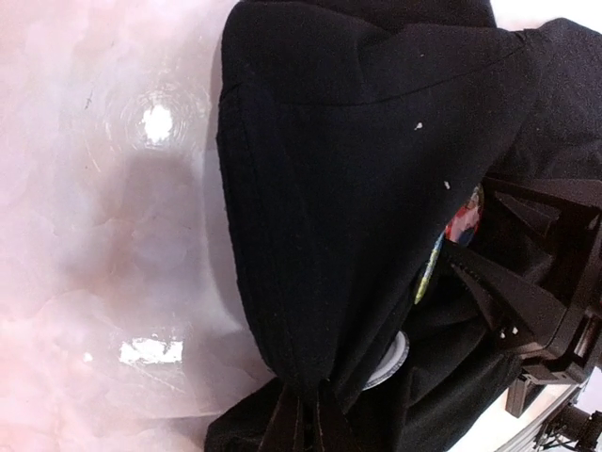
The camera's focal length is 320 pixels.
Checking: how far is the spot at 340,158 from my camera right now? In cm, please. The spot at 340,158 lies at roughly 12.5cm from the camera.
does the spot at 269,141 exceed 6cm in distance from the camera
Answer yes or no. yes
Along the viewing direction, how far away is the spot at 152,279? In cm, please. The estimated depth of the spot at 152,279 from the camera is 11.7cm.
